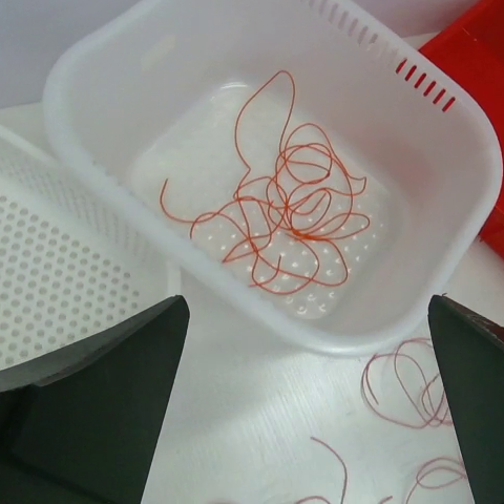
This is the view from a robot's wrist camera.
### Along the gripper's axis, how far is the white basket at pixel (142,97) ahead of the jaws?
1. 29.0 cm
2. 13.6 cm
1

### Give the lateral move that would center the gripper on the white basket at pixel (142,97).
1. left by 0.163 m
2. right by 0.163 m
1

